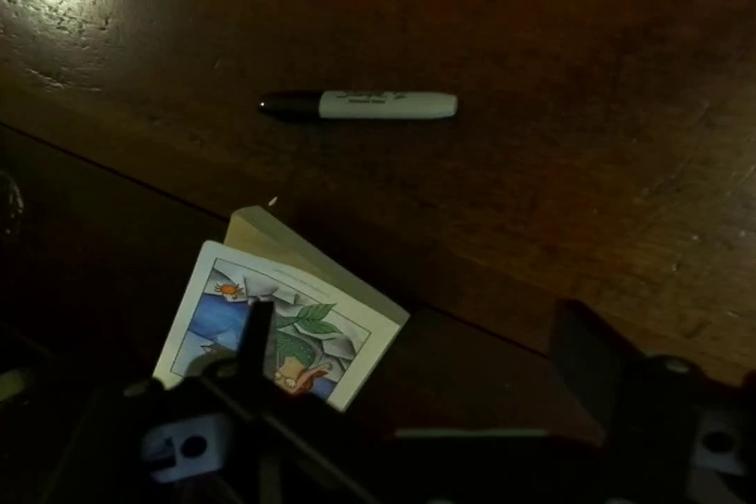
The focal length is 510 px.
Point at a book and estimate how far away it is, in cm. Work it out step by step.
Pixel: (337, 323)
Edges: (190, 281), (356, 394)
Size in pixels = sqrt((356 - 190)^2 + (394 - 281)^2) = 201 px
True size: about 13.5 cm
Distance from the camera = focal length * true size / size in pixels = 510 * 13.5 / 201 = 34.3 cm
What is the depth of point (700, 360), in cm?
30.0
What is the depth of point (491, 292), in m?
0.34
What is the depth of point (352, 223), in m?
0.38
